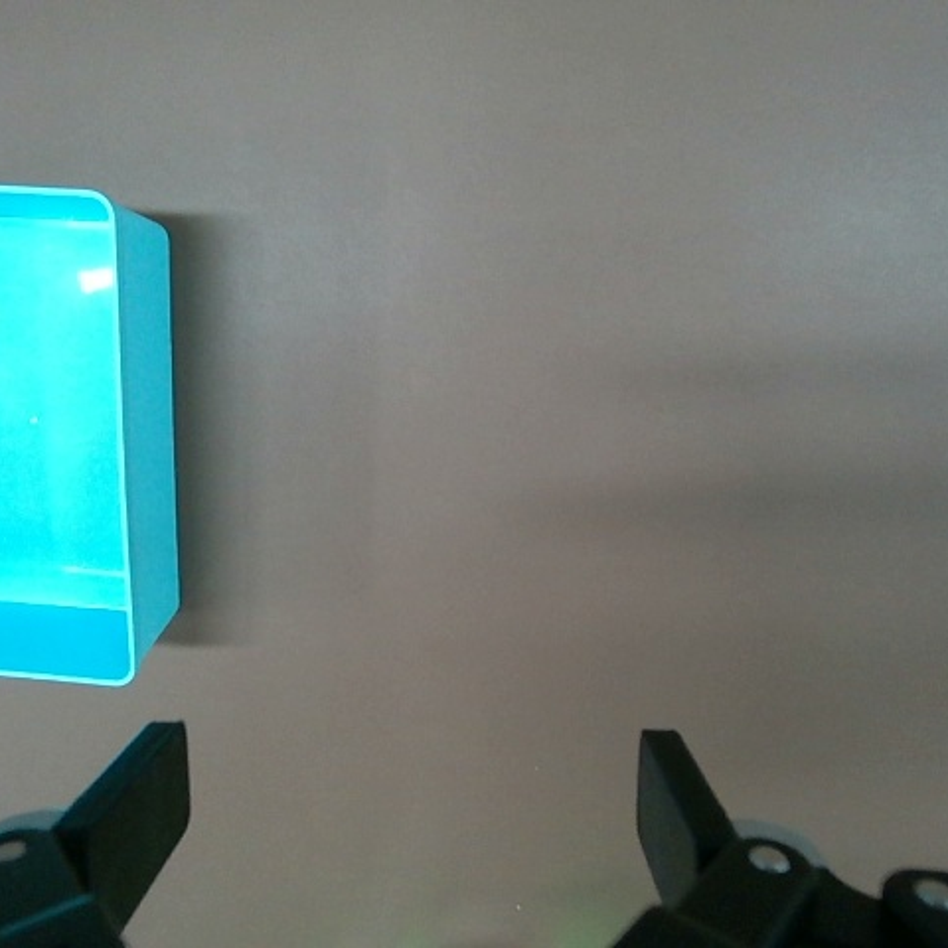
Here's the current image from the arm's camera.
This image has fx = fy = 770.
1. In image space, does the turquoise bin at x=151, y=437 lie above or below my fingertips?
above
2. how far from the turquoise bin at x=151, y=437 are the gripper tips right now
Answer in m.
0.427
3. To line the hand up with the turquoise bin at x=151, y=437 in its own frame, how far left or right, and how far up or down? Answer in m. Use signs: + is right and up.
[-0.205, 0.061]
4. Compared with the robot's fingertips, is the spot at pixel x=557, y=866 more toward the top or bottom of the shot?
bottom
